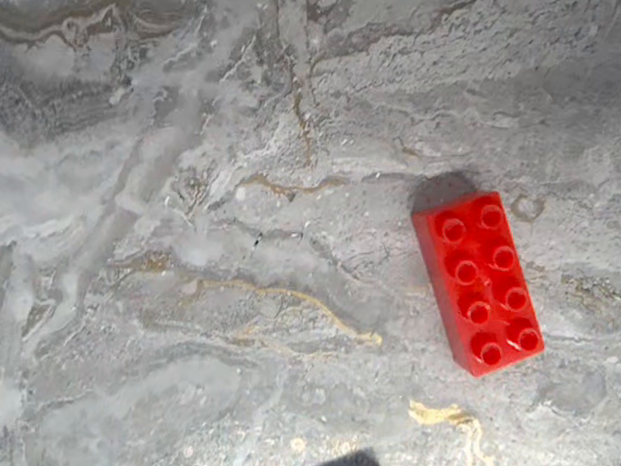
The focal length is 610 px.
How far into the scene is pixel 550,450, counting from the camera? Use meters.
0.279 meters
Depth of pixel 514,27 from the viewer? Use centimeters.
26.7 centimeters
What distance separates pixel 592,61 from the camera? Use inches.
10.8 inches
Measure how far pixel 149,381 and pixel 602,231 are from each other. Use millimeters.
204 millimeters
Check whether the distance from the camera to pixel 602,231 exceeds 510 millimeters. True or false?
false
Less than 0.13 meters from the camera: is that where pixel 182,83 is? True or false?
false
